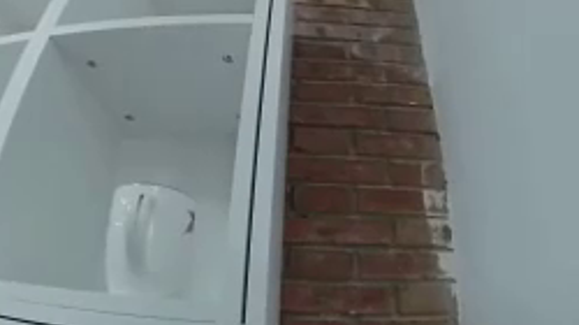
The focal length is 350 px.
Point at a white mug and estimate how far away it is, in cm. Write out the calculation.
Location: (149, 237)
Opposite edges: (107, 237), (192, 244)
Size in the image = √((192 − 107)² + (244 − 237)²) = 85 px
Physical size ≈ 7.2 cm
Distance from the camera = focal length × physical size / size in the image = 350 × 7.2 / 85 = 29.6 cm
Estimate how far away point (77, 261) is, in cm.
45.5
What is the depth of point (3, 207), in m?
0.310
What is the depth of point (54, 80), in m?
0.381
